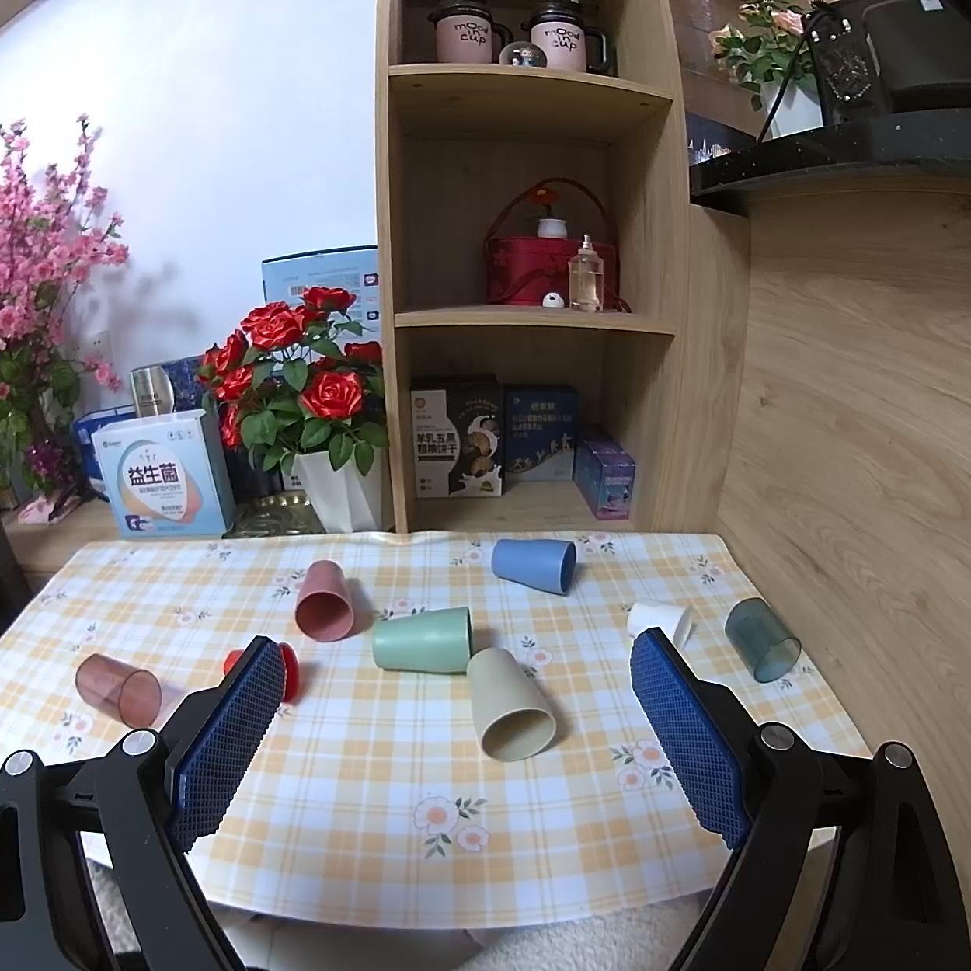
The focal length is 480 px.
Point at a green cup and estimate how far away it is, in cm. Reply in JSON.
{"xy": [424, 643], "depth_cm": 49.4}
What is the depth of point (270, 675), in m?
0.105
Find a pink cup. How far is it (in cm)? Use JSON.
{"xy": [325, 608], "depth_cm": 60.3}
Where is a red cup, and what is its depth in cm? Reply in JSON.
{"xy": [127, 692], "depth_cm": 39.7}
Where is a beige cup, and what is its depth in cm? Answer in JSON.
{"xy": [515, 696], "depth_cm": 40.6}
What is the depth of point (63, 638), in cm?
53.2
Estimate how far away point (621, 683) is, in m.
0.496
